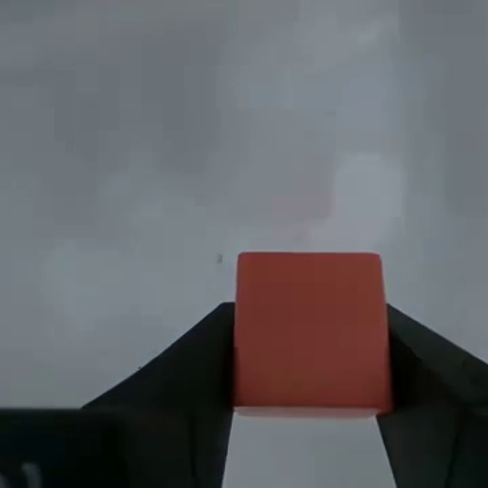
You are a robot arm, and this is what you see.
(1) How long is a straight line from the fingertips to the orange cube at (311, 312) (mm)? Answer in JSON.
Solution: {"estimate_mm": 28}
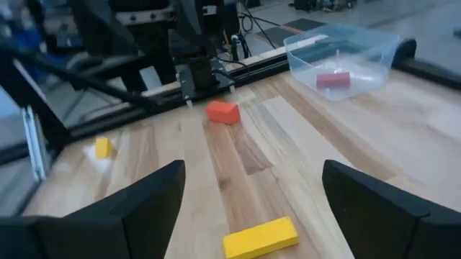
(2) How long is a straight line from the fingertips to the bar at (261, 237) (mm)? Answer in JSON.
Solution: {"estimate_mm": 157}
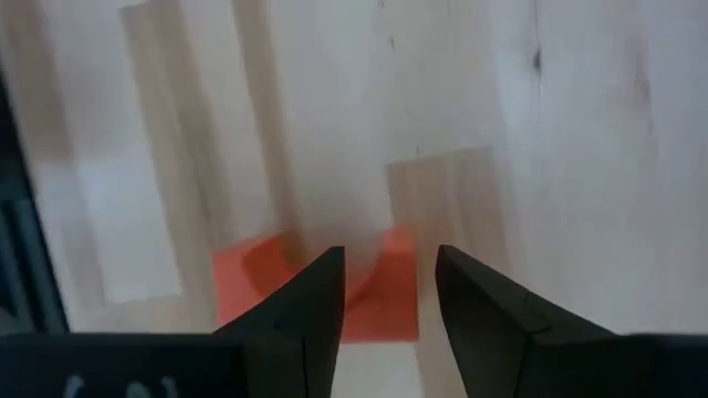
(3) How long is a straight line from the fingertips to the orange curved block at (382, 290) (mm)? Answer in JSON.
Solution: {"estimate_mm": 10}
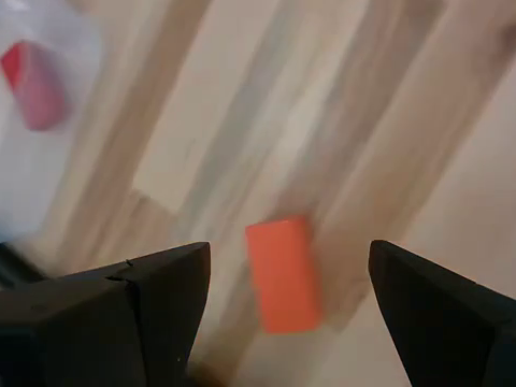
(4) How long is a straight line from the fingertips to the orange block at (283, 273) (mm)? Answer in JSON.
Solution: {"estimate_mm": 90}
